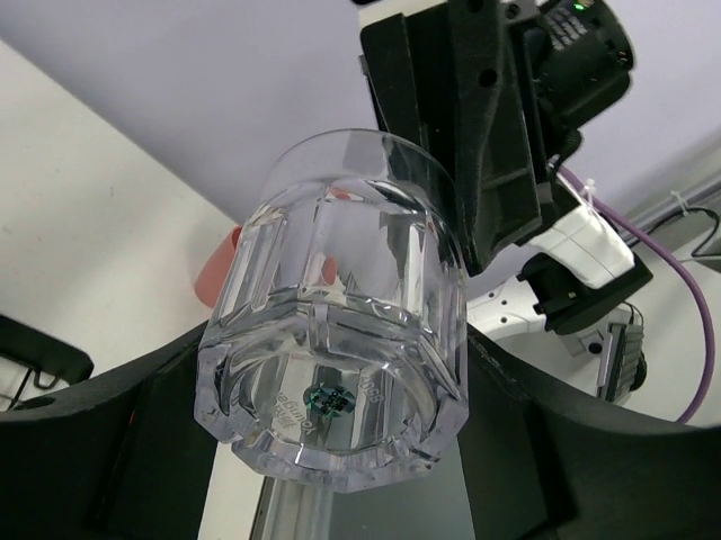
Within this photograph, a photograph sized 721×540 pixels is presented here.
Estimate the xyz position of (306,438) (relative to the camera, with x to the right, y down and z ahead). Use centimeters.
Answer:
(-1.3, 4.1, 10.9)

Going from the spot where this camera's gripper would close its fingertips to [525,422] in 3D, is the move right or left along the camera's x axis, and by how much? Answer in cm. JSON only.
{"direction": "right", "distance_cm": 3.5}

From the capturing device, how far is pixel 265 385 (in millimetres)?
103

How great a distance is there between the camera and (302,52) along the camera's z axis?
25.01 inches

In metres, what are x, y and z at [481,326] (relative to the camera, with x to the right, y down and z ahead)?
(0.147, 0.065, 0.527)

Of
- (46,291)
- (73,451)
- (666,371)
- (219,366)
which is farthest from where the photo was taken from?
(666,371)

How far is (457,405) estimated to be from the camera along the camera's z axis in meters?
0.100

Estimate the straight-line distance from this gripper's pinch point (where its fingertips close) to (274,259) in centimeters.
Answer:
4.8

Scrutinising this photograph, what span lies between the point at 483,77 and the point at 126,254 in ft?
1.673

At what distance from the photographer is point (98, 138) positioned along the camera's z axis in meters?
0.622

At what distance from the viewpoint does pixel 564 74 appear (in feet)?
0.794

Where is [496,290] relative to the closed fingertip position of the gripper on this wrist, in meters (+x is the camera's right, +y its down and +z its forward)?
(0.176, 0.005, 0.395)

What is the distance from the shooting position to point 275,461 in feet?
0.357

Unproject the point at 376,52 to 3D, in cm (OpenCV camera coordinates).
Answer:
(0.7, -9.1, 18.1)

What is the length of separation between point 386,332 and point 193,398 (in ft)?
0.164

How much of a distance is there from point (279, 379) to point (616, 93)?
0.270 m

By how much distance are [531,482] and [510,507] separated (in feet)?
0.047

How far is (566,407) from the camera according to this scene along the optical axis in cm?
7.4

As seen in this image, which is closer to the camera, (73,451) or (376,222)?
(73,451)

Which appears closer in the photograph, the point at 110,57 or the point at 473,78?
the point at 473,78

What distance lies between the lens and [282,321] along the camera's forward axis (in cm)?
9.2

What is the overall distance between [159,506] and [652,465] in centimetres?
9.1

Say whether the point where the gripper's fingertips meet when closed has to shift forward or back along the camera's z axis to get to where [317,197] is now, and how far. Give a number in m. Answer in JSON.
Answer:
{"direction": "back", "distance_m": 0.027}

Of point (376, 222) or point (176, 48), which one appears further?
point (176, 48)

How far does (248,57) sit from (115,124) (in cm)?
25.5

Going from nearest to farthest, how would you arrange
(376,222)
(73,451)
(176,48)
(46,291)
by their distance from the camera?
(73,451), (376,222), (46,291), (176,48)

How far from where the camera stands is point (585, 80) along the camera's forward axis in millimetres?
243
